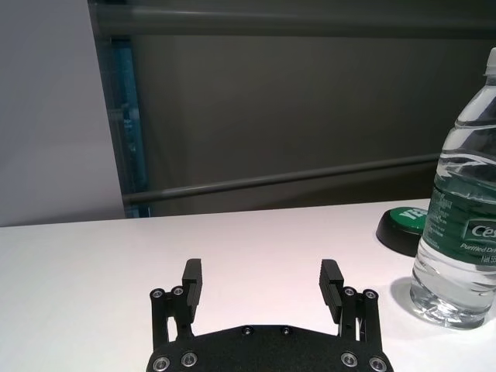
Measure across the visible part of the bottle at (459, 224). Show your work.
Real size ≈ 19.8 cm
Endpoints: (448, 326), (475, 95)
Size in the image = √((475 − 448)² + (326 − 95)²) = 233 px
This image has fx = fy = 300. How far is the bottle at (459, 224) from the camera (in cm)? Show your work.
Depth = focal length × real size / size in the image = 300 × 19.8 / 233 = 25.5 cm
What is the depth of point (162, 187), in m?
0.893
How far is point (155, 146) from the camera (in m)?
0.849
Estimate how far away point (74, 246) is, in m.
0.401
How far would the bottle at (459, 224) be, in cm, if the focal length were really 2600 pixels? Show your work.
Depth = focal length × real size / size in the image = 2600 × 19.8 / 233 = 220.9 cm
